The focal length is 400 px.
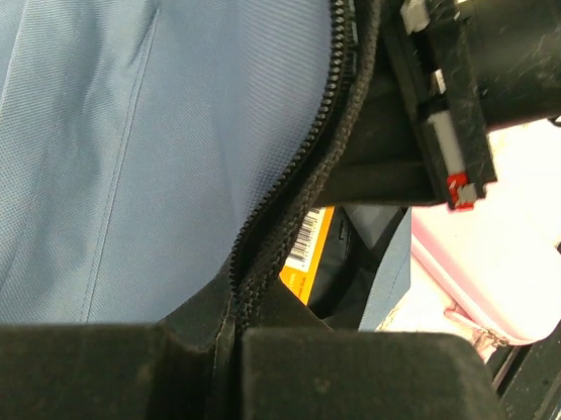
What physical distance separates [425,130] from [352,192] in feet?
0.183

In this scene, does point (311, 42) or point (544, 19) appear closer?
point (311, 42)

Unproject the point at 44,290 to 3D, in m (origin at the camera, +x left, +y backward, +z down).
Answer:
(0.140, -0.229, 0.048)

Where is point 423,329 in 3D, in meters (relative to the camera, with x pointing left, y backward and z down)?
(-0.128, -0.360, 0.108)

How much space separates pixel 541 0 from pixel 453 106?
0.145 ft

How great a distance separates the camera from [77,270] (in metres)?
0.237

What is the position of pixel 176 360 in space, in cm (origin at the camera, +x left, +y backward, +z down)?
(1.1, -4.1, 1.6)

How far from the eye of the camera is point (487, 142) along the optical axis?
0.154 metres

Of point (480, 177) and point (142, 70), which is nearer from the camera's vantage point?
point (480, 177)

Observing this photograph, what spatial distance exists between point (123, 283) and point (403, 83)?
19.0 cm

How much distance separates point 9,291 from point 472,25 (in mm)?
262

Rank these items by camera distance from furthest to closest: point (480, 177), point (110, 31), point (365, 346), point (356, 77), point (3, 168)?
point (110, 31) > point (3, 168) > point (480, 177) > point (356, 77) > point (365, 346)

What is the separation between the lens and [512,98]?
0.150 metres

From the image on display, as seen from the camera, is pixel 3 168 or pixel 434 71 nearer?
pixel 434 71

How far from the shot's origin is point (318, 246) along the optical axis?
0.806ft

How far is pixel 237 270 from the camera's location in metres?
0.101

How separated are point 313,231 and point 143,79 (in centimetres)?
14.7

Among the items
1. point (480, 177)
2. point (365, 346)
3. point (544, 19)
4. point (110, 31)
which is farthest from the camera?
point (110, 31)

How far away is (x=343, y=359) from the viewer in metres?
0.032

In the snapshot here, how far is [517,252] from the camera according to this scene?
34.6cm

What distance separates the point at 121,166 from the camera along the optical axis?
25.0cm

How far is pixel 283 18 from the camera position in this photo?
9.9 centimetres

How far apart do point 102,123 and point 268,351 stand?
0.834ft
